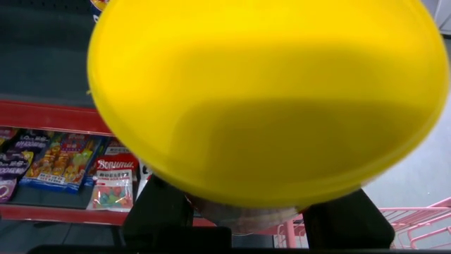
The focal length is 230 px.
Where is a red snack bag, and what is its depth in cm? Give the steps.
Position in the image: (111, 197)
Opposite edges: (109, 210), (117, 155)
Size in pixels = √((117 - 109)² + (210 - 155)²) = 56 px
Actual size ≈ 15.8 cm
Depth = focal length × actual size / size in pixels = 230 × 15.8 / 56 = 64.9 cm
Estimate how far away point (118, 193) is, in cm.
67.2
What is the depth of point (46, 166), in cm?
68.7
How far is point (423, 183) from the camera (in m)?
1.254
